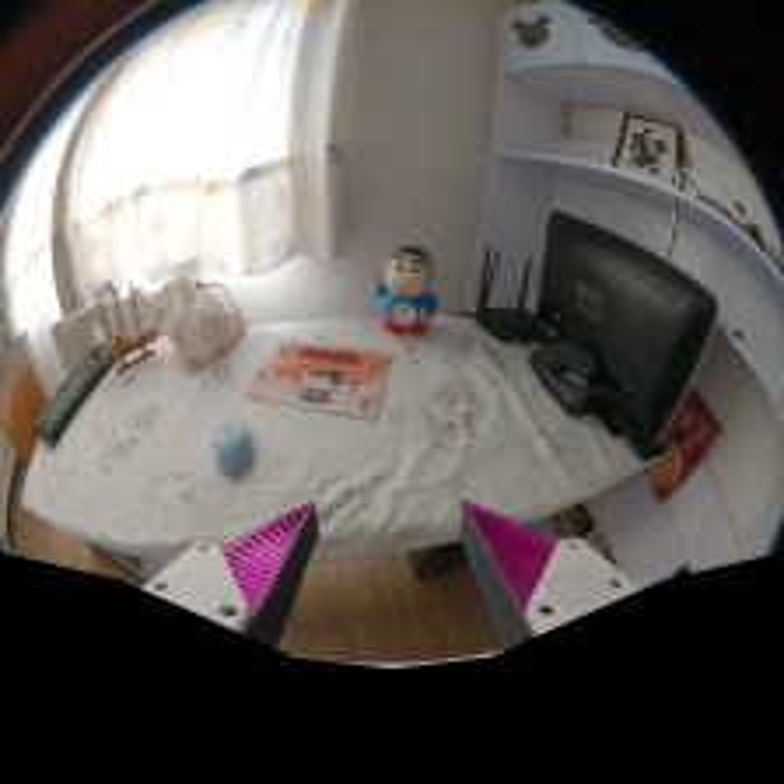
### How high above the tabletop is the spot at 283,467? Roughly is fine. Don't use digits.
zero centimetres

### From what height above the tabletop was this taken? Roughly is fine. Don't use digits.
thirty-eight centimetres

